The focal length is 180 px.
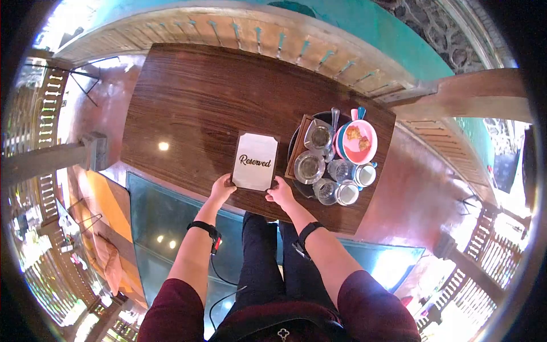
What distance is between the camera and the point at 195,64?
0.56 metres

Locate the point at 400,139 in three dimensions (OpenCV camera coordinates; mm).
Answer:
(967, -223, 1016)

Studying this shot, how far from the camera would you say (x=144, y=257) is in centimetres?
118.3

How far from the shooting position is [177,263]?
278 millimetres

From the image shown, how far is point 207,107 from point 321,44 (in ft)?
1.54

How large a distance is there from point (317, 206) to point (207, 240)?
0.45m

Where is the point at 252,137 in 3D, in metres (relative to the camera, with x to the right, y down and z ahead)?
(-0.057, -0.105, 0.573)

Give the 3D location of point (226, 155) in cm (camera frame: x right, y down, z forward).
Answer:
(-15.9, -5.3, 62.9)

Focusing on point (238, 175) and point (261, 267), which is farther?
point (261, 267)

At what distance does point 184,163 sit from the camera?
0.62 metres

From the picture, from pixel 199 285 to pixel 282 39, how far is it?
75.2cm

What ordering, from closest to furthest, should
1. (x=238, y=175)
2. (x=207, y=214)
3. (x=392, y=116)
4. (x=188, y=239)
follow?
(x=188, y=239) < (x=207, y=214) < (x=238, y=175) < (x=392, y=116)

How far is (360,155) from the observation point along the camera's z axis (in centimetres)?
58.3

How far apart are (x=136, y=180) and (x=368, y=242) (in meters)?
1.87

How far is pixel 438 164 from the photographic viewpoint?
1113mm

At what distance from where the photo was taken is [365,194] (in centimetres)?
67.1

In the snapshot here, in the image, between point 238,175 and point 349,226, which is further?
point 349,226

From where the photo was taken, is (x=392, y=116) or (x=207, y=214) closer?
(x=207, y=214)

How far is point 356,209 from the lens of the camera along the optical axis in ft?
2.21

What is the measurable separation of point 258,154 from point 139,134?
0.53 meters

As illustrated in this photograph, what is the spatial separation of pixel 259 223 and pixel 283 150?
472 mm

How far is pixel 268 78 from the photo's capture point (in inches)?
22.93

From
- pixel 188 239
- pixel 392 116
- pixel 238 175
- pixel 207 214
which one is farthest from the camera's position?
pixel 392 116
